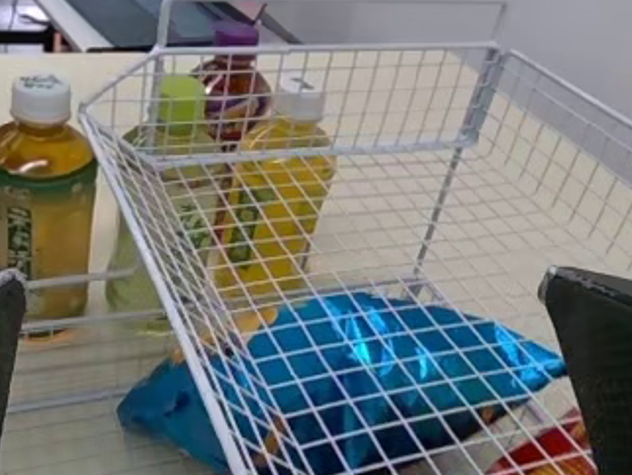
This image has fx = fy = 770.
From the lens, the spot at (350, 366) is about 32.5 centimetres away.
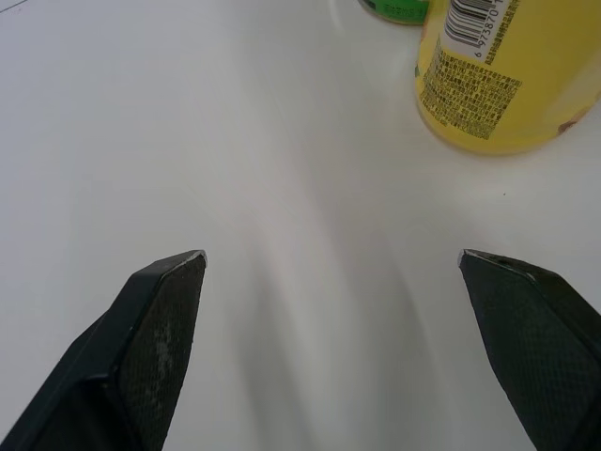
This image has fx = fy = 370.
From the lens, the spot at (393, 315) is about 12.0 centimetres away.
